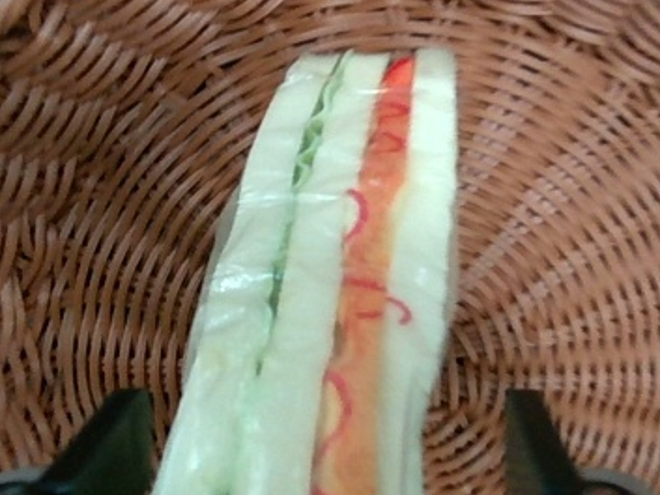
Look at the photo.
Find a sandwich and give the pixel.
(335, 281)

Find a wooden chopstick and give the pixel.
I can't tell, because I don't see any wooden chopstick.

